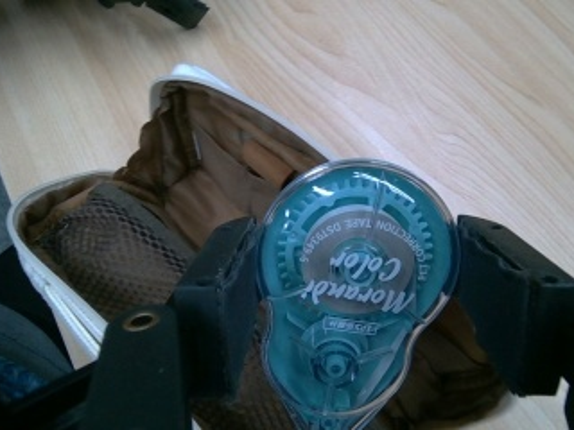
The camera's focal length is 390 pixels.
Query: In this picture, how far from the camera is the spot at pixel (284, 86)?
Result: ~11.4in
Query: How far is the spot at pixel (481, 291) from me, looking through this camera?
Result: ~3.0in
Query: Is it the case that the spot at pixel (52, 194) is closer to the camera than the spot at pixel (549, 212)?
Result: Yes
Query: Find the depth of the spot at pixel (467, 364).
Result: ~7.8in
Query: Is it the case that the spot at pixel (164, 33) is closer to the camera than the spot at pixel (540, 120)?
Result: No
